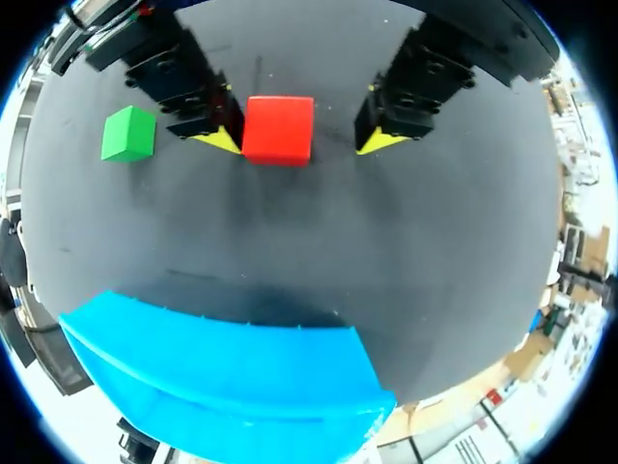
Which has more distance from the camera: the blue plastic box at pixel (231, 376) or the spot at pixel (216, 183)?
the spot at pixel (216, 183)

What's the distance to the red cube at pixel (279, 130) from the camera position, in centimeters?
7.9cm

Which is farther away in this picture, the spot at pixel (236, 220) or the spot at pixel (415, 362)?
the spot at pixel (415, 362)

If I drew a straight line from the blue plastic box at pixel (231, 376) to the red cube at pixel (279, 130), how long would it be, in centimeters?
11.6cm

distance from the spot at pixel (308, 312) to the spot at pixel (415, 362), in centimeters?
12.3cm

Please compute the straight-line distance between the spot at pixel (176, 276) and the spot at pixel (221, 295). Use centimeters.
3.6cm

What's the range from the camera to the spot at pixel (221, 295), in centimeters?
12.2cm

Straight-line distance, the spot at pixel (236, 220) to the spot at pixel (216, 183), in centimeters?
2.5cm

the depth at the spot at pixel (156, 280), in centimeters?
12.2cm

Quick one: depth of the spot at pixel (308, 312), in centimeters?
12.4cm

